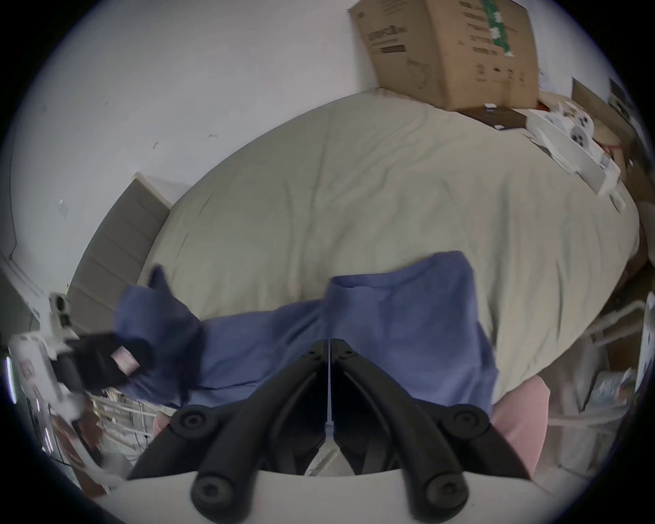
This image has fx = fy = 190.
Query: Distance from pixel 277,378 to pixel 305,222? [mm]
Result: 277 millimetres.
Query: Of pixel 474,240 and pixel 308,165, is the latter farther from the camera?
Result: Yes.
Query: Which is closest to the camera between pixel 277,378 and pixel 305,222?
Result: Pixel 277,378.
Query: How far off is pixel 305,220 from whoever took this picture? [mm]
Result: 321 millimetres.
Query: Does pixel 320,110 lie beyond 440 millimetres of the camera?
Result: Yes.
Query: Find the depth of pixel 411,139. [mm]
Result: 344 millimetres.
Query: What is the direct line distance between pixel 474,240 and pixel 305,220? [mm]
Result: 255 millimetres.
